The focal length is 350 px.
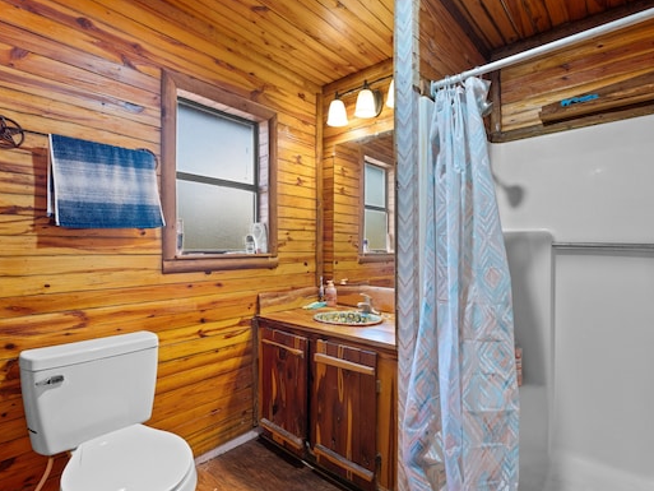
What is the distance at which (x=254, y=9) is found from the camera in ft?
6.40

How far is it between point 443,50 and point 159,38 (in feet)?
4.78

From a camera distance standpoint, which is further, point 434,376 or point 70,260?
point 70,260

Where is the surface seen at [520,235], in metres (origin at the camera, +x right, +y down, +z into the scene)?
(0.99, -0.05, 1.71)

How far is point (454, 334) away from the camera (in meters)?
1.23

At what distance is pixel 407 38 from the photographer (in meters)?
1.38

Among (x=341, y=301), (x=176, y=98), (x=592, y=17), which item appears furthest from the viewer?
(x=341, y=301)

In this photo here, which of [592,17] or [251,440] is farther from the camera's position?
[251,440]

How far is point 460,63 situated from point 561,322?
4.44ft

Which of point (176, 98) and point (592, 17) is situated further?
point (176, 98)

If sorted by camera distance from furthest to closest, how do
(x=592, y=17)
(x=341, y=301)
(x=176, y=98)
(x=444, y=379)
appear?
(x=341, y=301) → (x=176, y=98) → (x=592, y=17) → (x=444, y=379)

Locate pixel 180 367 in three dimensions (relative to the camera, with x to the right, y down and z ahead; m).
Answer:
(-0.78, 0.66, 2.00)

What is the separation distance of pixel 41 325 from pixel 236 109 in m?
1.50

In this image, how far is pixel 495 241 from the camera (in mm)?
1208

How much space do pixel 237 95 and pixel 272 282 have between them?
3.99ft

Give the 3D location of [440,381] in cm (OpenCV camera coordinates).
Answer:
(42, 50, 126)

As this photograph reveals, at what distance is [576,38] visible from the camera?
1090 millimetres

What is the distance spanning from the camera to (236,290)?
88.3 inches

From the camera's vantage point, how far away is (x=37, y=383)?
1.43 m

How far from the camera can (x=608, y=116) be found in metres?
1.48

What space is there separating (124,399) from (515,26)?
8.28 feet

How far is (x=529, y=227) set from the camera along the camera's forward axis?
5.58 feet

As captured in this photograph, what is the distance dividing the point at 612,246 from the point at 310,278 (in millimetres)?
1876
